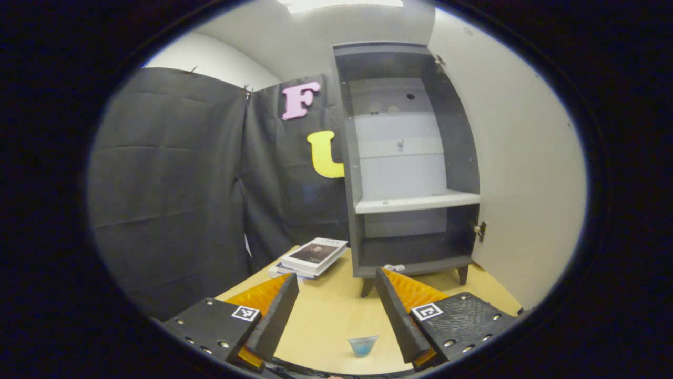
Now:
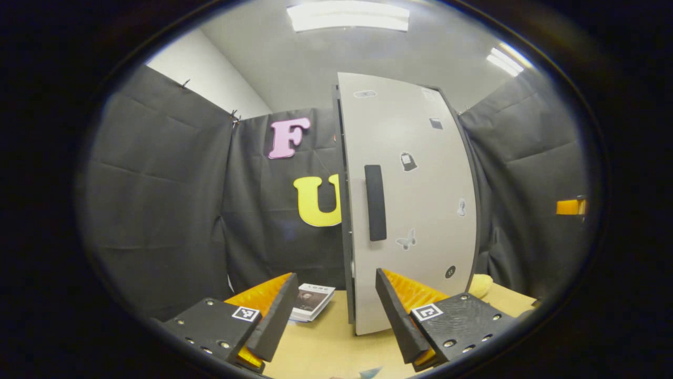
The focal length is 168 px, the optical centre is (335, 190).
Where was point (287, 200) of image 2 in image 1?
[302, 154]
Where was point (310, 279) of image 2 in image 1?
[325, 233]
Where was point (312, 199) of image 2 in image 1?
[326, 151]
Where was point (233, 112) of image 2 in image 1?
[245, 87]
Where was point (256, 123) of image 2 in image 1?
[268, 92]
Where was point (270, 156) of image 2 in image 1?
[284, 117]
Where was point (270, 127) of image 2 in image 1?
[282, 93]
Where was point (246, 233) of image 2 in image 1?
[264, 191]
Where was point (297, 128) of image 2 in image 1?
[308, 91]
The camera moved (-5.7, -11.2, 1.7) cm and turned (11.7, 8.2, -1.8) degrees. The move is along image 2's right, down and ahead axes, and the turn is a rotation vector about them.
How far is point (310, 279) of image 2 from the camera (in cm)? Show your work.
In image 1: (325, 233)
Lens distortion: too large to triangulate
Estimated depth ~ 87.7 cm
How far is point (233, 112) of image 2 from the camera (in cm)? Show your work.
In image 1: (245, 87)
Lens distortion: too large to triangulate
Estimated depth ~ 111.6 cm
